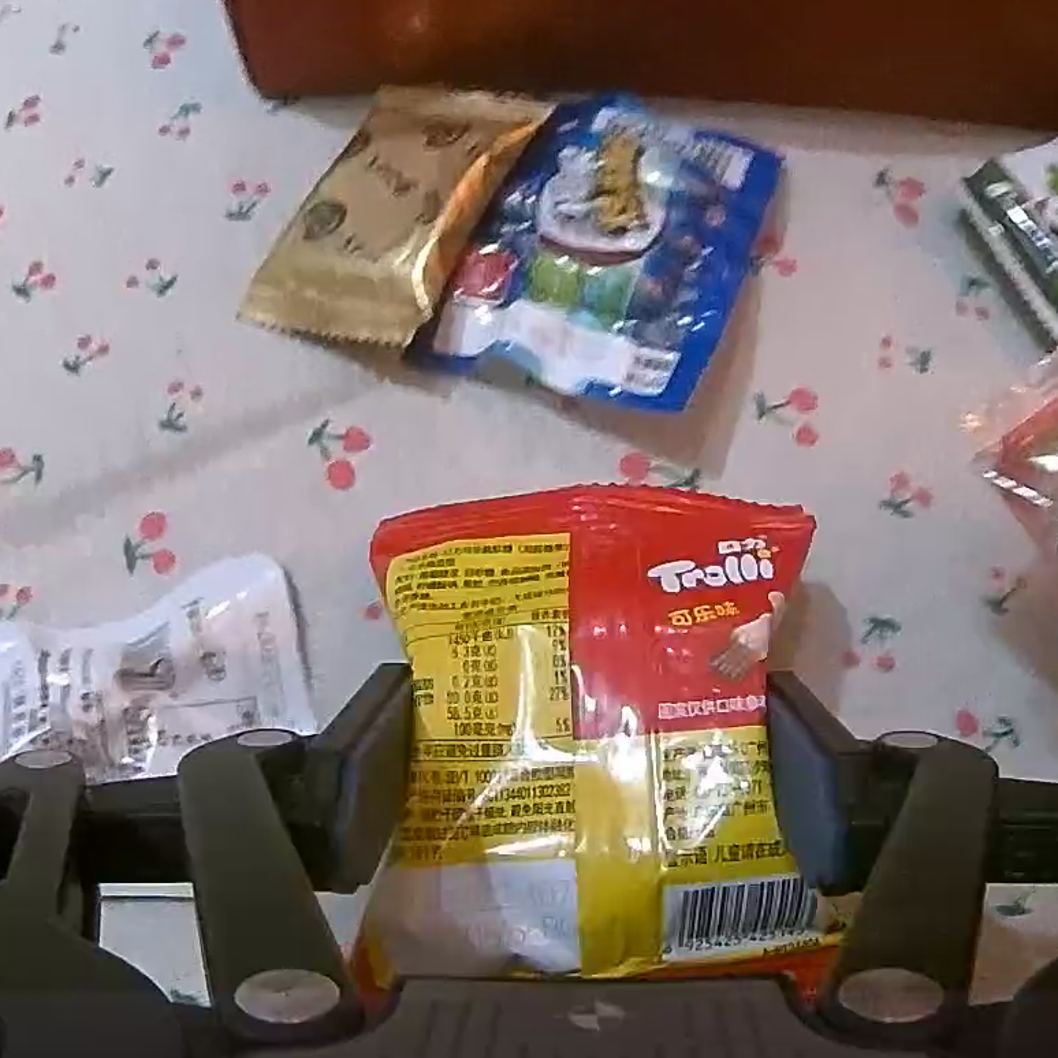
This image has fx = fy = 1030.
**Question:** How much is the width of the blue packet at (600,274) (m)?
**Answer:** roughly 0.060 m

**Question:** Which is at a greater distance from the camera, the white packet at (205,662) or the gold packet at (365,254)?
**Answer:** the gold packet

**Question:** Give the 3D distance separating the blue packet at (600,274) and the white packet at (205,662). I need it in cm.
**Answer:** roughly 11.4 cm

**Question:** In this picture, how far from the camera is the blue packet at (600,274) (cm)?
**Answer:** roughly 21.7 cm

